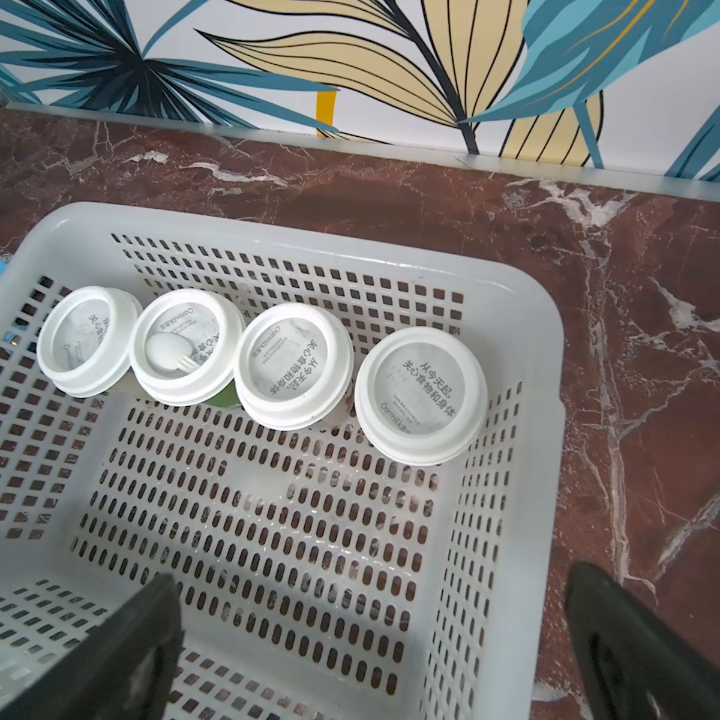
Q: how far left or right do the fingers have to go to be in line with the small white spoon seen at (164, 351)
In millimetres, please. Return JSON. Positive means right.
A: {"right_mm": -132}
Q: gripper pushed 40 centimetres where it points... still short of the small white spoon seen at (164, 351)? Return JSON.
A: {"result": false}
